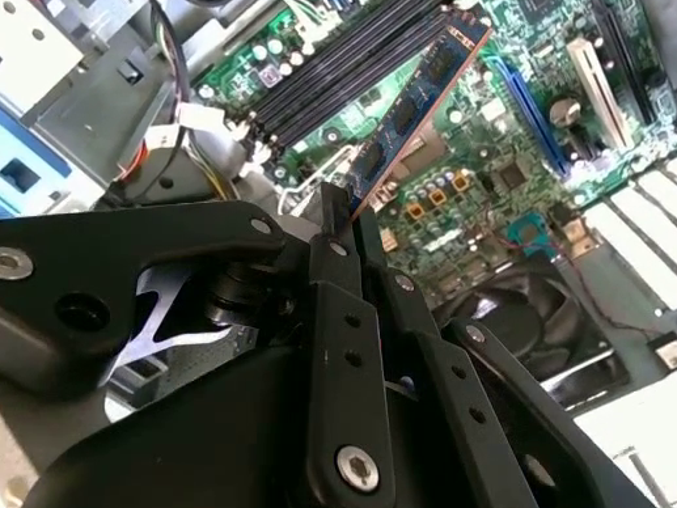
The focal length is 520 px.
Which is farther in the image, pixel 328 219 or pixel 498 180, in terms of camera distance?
pixel 498 180

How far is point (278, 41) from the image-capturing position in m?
0.29

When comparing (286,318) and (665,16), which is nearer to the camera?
(286,318)

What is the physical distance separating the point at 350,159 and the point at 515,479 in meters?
0.29

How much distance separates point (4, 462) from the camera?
62mm

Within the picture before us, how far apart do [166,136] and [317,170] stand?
0.10 metres

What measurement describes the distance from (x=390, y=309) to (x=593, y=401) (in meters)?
0.23

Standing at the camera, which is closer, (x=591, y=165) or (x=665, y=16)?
(x=665, y=16)

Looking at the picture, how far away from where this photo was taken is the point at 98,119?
213mm

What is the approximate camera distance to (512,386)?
0.10 meters

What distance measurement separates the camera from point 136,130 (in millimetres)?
225

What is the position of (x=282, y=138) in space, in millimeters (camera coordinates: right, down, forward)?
(-37, -75, 333)

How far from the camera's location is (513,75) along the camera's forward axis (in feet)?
1.05

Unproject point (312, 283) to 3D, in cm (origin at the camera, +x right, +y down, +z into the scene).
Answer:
(-0.5, 0.6, 10.3)

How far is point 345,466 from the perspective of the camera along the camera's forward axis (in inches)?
2.46

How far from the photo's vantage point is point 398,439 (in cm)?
8.0

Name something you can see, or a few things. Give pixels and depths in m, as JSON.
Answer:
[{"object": "ram", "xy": [418, 111], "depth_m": 0.145}]

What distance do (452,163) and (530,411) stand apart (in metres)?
0.28
